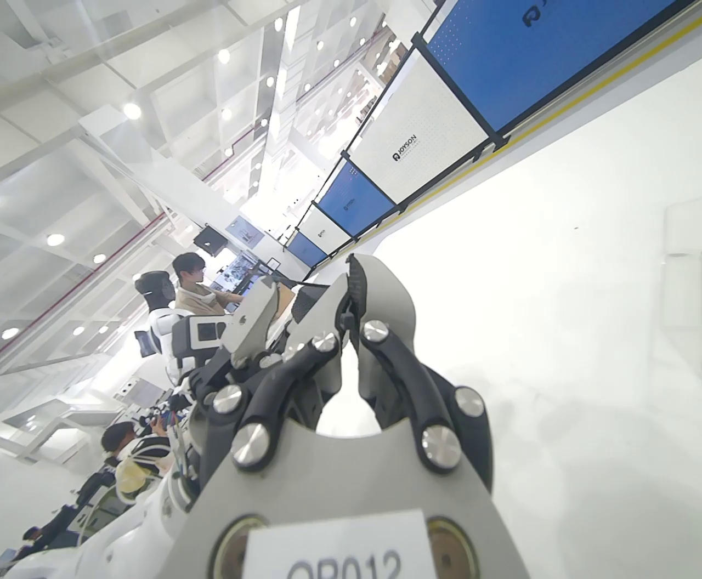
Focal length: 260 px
Input: I'd like the distance from the camera to the spot at [117, 240].
Output: About 4.69 metres
Input: Checking: how far is the spot at [479, 18] from my camera right now?
Output: About 1.63 metres
Input: Please determine whether the spot at [96, 313] is closer to the camera than the spot at [134, 114]. (yes/no)
Output: No
